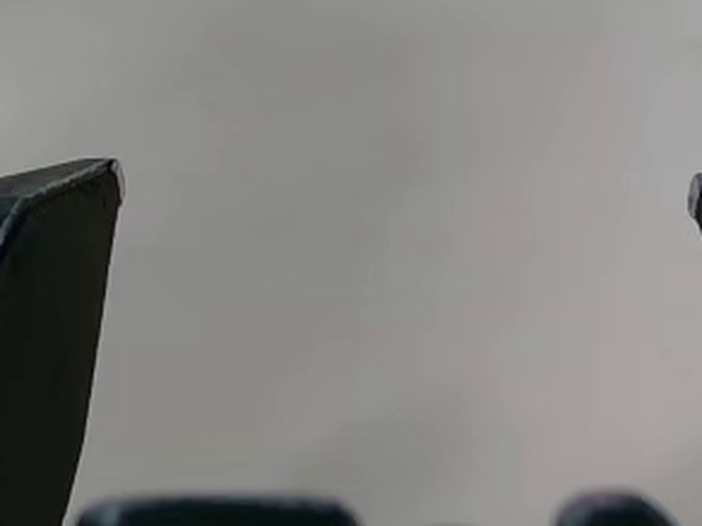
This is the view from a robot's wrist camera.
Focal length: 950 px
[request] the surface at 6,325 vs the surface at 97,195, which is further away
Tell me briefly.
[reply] The surface at 97,195.
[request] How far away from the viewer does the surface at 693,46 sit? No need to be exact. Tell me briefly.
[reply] 239 millimeters.
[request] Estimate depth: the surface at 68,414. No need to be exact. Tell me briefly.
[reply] 83 millimeters.
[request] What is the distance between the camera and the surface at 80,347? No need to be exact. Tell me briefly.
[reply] About 88 millimeters from the camera.
